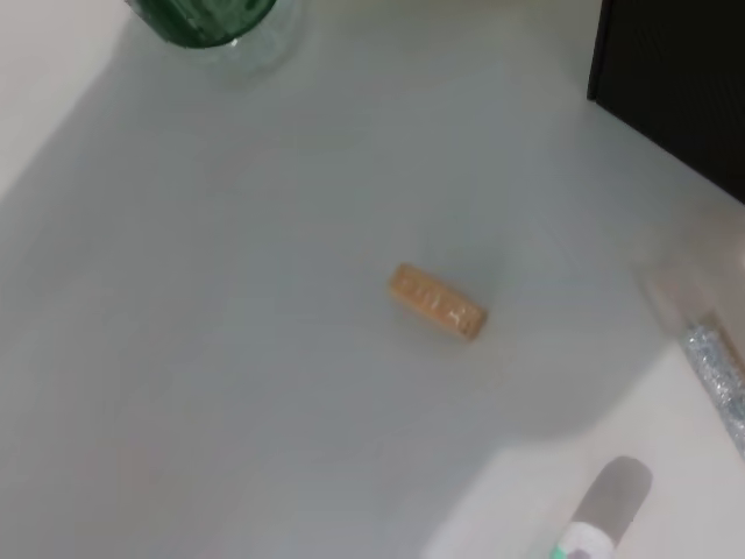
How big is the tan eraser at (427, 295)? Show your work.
Actual span ≈ 3.4 cm
Edge pixels: (393, 274), (480, 328)
Span in the image = √((480 − 393)² + (328 − 274)²) = 102 px
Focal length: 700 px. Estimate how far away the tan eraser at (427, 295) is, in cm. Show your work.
Distance = focal length × actual span / span in the image = 700 × 3.4 / 102 = 23.3 cm
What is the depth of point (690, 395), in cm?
22.5
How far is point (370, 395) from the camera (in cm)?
24.6
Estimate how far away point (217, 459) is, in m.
0.252
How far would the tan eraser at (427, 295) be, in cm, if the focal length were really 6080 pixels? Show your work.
Distance = focal length × actual span / span in the image = 6080 × 3.4 / 102 = 202.7 cm
